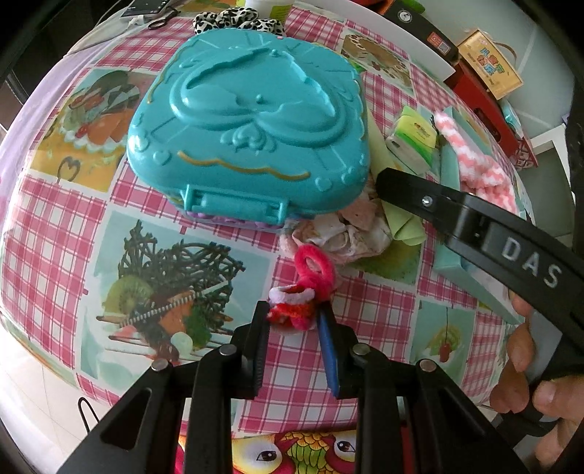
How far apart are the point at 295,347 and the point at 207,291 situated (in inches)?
2.53

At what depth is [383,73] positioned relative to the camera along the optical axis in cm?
20.5

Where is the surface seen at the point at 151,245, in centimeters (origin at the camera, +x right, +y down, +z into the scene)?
(-8.6, -0.3, 11.9)

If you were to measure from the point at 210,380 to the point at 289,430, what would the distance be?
4.04 inches

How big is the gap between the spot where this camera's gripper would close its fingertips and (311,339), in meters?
0.026

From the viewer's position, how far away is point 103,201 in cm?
10.9

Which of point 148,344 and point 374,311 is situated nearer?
point 148,344

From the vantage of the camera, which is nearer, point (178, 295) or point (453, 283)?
point (178, 295)

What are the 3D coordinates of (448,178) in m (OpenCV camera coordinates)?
(0.161, -0.074, 0.180)

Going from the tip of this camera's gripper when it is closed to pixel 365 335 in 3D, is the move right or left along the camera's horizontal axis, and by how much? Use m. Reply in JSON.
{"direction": "right", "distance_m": 0.054}

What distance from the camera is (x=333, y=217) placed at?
13.1 centimetres

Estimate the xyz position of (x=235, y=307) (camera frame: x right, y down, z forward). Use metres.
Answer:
(-0.033, 0.034, 0.127)

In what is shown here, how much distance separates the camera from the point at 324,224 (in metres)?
0.130

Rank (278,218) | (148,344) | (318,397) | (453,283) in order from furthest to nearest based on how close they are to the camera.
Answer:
(453,283)
(318,397)
(148,344)
(278,218)

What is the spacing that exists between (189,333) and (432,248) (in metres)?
0.208

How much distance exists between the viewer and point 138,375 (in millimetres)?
99

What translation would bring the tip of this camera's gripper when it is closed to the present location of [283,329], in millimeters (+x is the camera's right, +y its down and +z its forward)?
(-4, 6, -18)

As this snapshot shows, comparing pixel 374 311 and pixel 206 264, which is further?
pixel 374 311

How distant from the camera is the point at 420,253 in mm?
173

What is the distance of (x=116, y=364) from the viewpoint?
0.096 meters

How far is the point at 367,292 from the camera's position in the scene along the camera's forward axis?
154 mm

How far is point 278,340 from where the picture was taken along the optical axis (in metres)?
0.130

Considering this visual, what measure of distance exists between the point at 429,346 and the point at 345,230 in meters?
0.142

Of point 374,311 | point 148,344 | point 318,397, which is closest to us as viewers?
point 148,344

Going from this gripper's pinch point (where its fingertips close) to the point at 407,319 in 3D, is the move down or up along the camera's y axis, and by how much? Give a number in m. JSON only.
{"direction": "down", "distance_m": 0.022}

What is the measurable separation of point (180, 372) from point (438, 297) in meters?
0.212

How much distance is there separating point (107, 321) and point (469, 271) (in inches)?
12.00
